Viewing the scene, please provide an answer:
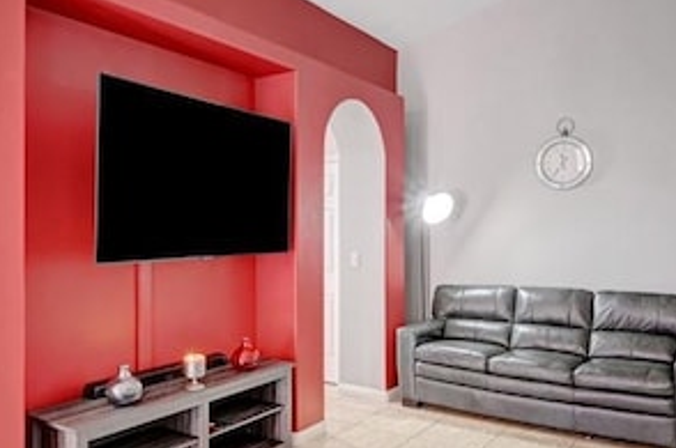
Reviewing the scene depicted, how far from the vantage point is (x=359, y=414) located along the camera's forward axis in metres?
4.29

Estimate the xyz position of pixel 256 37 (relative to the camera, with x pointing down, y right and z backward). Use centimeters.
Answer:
(-106, -47, -336)

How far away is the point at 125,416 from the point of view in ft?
8.13

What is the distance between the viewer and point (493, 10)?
4.99m

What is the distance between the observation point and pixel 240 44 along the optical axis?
323cm

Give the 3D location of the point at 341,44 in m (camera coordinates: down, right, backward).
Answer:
(-1.36, 0.01, -4.53)

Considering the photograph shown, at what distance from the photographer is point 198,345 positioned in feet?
11.3

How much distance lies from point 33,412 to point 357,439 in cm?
201

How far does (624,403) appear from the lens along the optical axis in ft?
11.8

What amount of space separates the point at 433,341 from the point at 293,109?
2089 millimetres

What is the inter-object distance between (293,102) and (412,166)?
1917 mm

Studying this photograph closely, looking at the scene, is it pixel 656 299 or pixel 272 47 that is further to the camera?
pixel 656 299

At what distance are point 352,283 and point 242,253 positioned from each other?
65.2 inches

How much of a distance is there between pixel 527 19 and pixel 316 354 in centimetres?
316

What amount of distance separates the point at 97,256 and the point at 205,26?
1302mm

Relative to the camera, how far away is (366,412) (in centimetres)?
435

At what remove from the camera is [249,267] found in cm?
381

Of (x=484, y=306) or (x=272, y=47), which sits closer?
(x=272, y=47)

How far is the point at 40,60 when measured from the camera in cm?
260

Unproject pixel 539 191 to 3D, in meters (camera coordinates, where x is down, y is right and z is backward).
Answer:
(-0.25, 1.57, -4.74)
